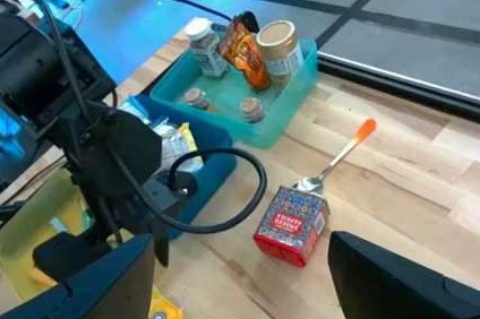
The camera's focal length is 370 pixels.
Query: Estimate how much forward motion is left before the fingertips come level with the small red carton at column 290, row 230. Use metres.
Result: 0.30
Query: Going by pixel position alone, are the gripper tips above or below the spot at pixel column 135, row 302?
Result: above
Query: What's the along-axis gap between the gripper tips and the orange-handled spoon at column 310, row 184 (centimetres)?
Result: 38
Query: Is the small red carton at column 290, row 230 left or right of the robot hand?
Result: right
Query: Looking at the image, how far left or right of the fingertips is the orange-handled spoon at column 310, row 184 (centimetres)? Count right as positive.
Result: +12
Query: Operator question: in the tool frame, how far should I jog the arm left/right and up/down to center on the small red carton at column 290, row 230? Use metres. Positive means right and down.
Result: +0.08, +0.14
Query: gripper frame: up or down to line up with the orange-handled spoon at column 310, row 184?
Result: down
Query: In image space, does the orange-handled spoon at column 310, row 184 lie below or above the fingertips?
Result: above
